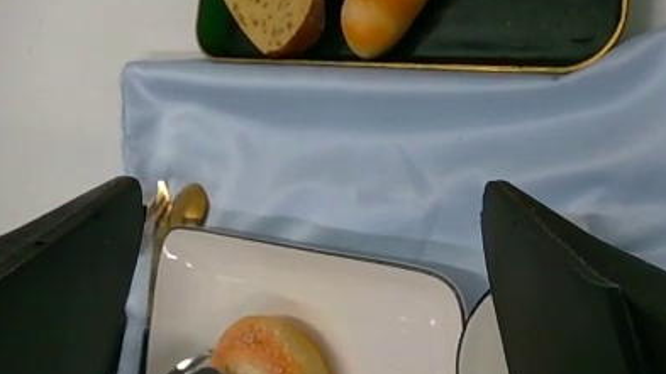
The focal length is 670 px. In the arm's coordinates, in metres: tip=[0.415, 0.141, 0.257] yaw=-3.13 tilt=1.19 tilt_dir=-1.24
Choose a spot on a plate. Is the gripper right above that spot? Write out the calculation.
Plate: at (405, 334)
Spot straight below the gripper: (613, 222)
Error right in the picture ≈ -0.109 m
Error up in the picture ≈ -0.059 m
Picture right, in the arm's axes = (cos(yaw), sin(yaw)) = (cos(-3.13), sin(-3.13)) = (-1.000, -0.012)
Picture up, in the arm's axes = (-sin(yaw), cos(yaw)) = (0.012, -1.000)
Move = error right × picture right + error up × picture up = -0.109 × (-1.000, -0.012) + (-0.059) × (0.012, -1.000) = (0.108, 0.060) m
Target = tip + move = (0.415, 0.141) + (0.108, 0.060) = (0.523, 0.201) m
Distance to move = √(0.108² + 0.060²) = 0.124 m
Lined up (within 0.02 m)? 0.124 ≥ 0.02, so no
